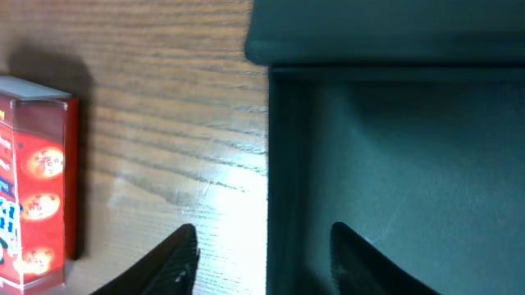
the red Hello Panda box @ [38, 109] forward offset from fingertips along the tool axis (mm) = 76
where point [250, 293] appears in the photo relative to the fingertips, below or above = below
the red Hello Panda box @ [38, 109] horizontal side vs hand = left
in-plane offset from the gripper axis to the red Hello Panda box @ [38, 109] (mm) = 129 to the left, then 27 up
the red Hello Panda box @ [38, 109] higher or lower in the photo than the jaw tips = higher
